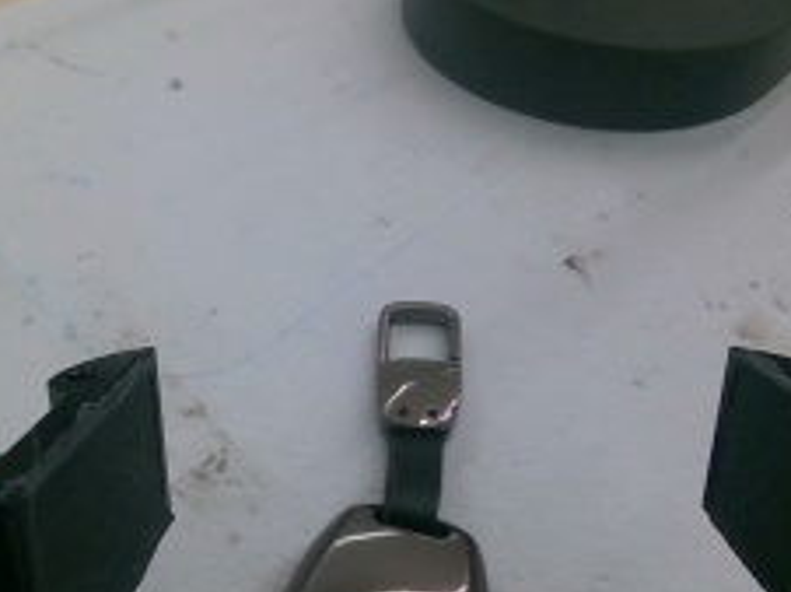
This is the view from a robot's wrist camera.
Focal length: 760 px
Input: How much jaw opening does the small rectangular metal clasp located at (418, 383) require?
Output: roughly 0.02 m
